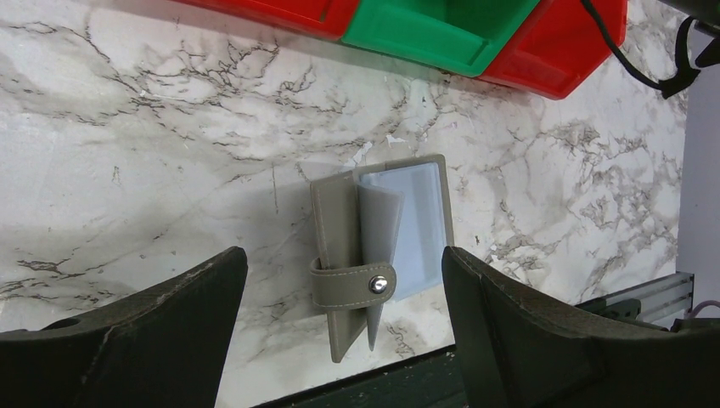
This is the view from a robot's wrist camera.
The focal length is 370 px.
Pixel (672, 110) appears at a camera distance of 574 mm.
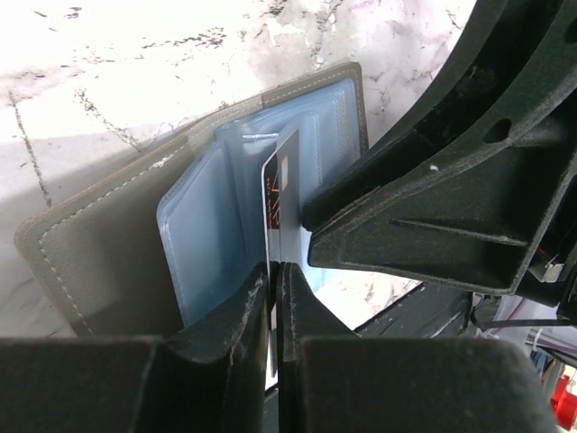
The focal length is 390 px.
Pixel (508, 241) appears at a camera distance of 138 mm.
